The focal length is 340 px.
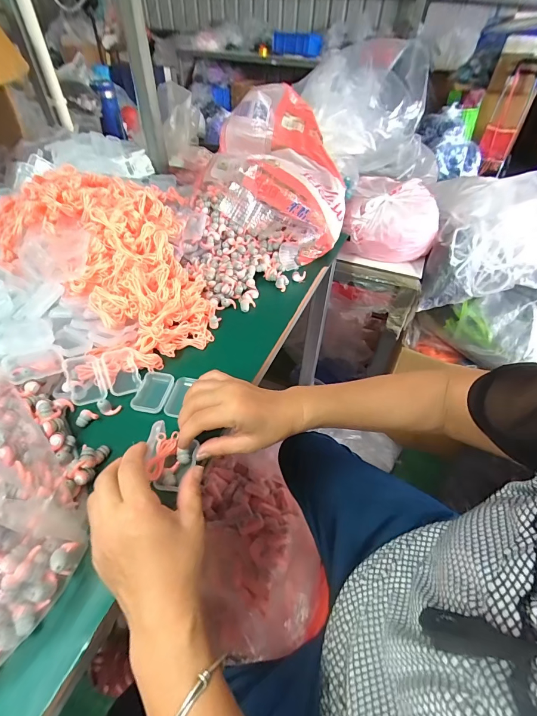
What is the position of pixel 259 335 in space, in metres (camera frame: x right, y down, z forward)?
(-0.014, -0.036, 0.546)

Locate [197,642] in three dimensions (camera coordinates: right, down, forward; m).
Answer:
(-0.046, 0.187, 0.220)

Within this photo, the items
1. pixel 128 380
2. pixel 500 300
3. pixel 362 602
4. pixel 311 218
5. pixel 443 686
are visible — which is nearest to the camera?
pixel 443 686

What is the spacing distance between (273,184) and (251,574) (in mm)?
735

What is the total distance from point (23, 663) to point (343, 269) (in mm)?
786

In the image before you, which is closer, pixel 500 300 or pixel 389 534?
pixel 389 534

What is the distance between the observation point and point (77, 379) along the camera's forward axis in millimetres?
401

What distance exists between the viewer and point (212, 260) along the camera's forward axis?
572 mm

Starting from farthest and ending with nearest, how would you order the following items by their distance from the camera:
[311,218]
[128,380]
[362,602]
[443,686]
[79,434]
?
1. [311,218]
2. [128,380]
3. [79,434]
4. [362,602]
5. [443,686]

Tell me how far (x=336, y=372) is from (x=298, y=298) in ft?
2.412

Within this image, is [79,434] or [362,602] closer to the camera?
[362,602]

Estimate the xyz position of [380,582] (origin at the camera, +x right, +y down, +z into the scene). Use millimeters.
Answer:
(111, 224, 334)

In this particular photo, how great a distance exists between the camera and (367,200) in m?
0.727

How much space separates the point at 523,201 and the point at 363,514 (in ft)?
2.378

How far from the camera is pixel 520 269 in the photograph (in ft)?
2.346

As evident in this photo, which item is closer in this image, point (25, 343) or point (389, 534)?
point (25, 343)

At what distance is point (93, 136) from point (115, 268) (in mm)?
512

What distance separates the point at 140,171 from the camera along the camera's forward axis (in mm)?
765

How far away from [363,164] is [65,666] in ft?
3.569

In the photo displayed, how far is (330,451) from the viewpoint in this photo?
59.4 cm

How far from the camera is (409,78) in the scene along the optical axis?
898mm

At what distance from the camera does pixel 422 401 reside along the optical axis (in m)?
0.372

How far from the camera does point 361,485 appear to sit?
49.6 centimetres
